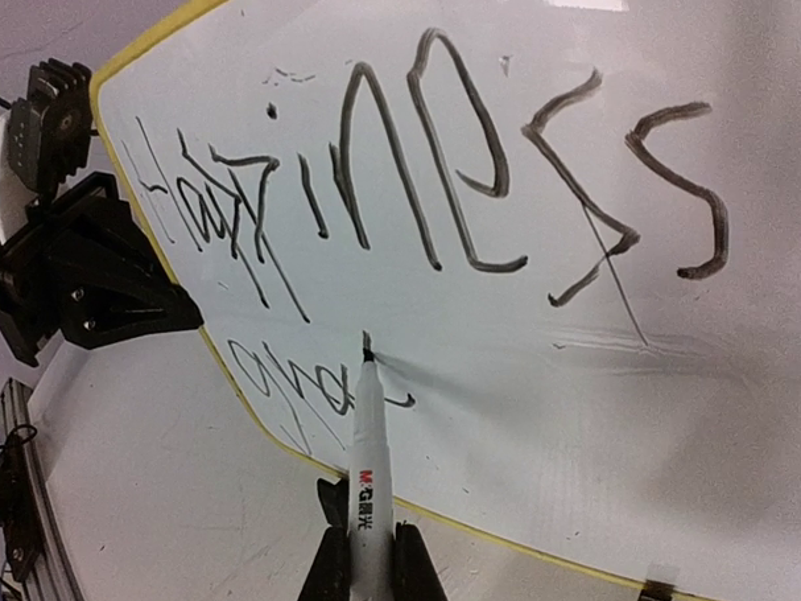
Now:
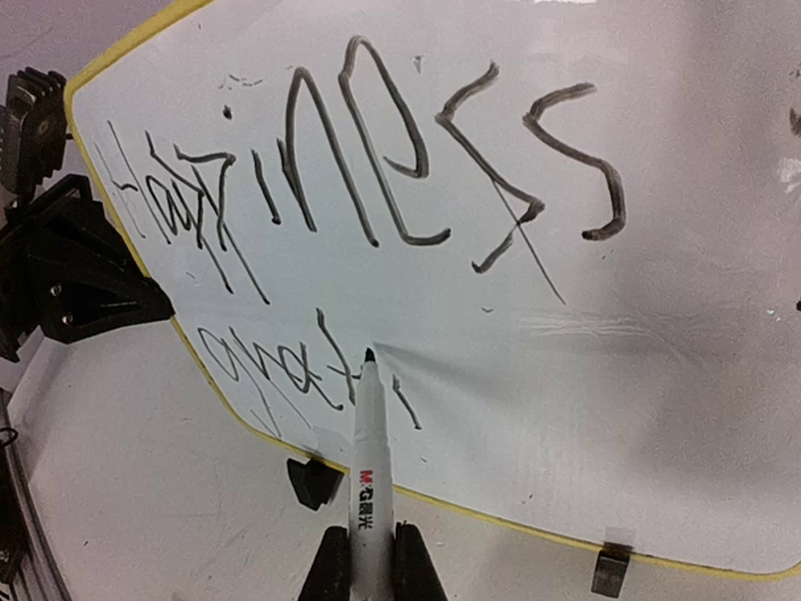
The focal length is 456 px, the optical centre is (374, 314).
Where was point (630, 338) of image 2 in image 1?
[712, 384]
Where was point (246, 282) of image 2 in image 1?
[284, 297]
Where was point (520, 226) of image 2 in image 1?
[609, 258]
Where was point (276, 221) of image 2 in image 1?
[323, 235]
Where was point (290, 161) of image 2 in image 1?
[344, 170]
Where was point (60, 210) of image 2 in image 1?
[83, 210]
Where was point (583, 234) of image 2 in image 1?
[679, 271]
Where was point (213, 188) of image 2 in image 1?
[252, 194]
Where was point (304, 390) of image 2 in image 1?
[341, 412]
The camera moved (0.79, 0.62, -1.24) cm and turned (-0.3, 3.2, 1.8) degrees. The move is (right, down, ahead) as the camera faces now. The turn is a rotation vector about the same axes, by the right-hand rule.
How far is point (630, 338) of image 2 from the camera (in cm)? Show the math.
Same point in image 1: (712, 384)
Lens distortion: too large to triangulate
Estimated depth ~ 9.1 cm
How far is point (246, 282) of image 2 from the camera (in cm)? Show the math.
Same point in image 1: (284, 297)
Lens distortion: small
With the camera's turn undone = (284, 297) rotated by (0.3, -3.2, -1.8) degrees = (257, 298)
Disparity in y = 298 - 282 = 16 px
Pixels from centre = 298 - 314 = -16 px
Depth = (focal length * move down - pixels from centre * move ahead) / disparity = (456 * 0.62 - (-16) * (-1.24)) / 16 = (282.72 - 19.84) / 16 = 262.88 / 16 = 16.4 cm
